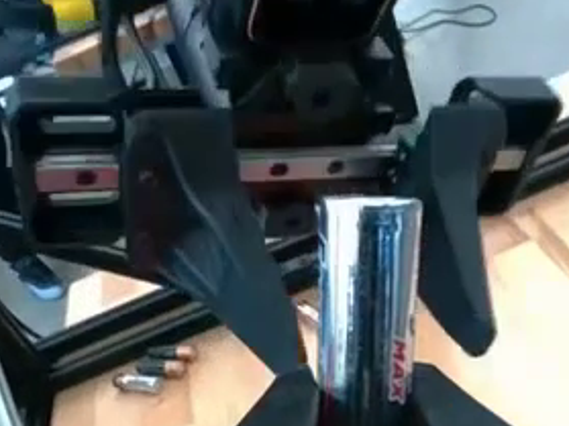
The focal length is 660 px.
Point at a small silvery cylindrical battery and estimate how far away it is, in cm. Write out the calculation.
Location: (368, 227)
Edges: (319, 367), (410, 367)
Apparent size = 410 - 319 = 91 px
True size ≈ 1.3 cm
Distance = focal length · true size / apparent size = 660 · 1.3 / 91 = 9.4 cm
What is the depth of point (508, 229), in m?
0.611
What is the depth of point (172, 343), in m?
0.653
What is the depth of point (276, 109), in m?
0.211
